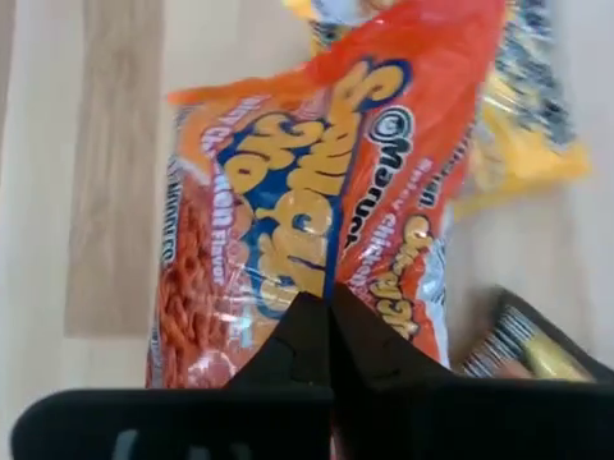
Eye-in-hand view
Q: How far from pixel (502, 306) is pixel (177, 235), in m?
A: About 0.153 m, straight-line.
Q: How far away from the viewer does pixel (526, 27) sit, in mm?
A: Approximately 200 mm.
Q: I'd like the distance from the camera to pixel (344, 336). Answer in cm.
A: Around 7.6 cm.
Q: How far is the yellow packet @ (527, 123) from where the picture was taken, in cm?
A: Looks like 19.5 cm.
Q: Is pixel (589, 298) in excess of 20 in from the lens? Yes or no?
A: No
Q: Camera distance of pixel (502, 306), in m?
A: About 0.198 m from the camera.
